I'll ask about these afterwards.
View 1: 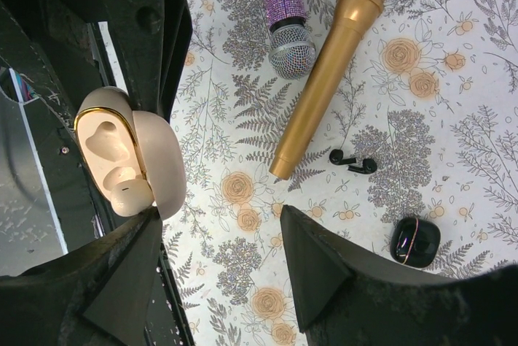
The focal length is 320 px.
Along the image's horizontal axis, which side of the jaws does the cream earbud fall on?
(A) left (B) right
A
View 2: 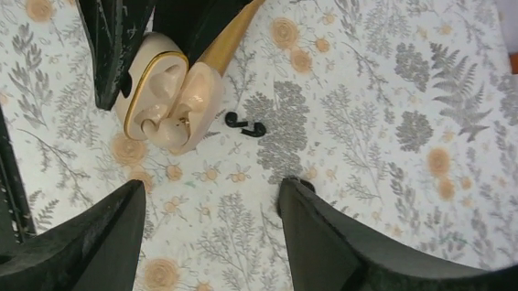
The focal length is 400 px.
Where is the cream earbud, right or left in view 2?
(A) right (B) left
B
